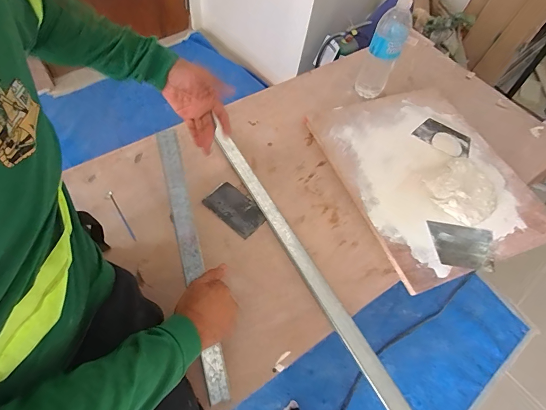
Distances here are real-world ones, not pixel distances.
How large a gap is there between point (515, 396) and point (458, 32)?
1300mm

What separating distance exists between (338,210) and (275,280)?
8.73 inches

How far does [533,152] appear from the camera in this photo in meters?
0.888

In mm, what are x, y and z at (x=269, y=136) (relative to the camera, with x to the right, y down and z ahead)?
(-12, -175, 853)

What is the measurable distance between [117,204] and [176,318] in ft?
1.120

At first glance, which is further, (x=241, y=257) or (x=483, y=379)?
(x=483, y=379)

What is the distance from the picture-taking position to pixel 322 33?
62.02 inches

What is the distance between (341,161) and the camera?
2.697ft

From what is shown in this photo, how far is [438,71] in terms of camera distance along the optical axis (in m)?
1.045

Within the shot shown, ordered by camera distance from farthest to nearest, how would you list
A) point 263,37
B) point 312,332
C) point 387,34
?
point 263,37, point 387,34, point 312,332

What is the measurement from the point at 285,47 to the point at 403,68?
97.3 centimetres

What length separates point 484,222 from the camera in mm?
767

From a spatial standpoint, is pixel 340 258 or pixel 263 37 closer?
pixel 340 258

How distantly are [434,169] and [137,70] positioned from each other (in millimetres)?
671

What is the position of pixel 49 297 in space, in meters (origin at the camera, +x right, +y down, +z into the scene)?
(-0.228, 0.094, 0.318)

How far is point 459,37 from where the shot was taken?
4.167ft

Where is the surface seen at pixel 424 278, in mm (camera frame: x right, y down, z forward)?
(299, 145, 688)

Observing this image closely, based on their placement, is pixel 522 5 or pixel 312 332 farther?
pixel 522 5

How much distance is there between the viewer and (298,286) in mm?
660

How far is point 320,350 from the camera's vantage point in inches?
49.27

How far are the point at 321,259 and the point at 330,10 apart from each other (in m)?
1.274

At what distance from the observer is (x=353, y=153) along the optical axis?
0.830m

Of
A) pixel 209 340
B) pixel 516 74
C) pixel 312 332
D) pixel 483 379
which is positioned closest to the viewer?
pixel 209 340
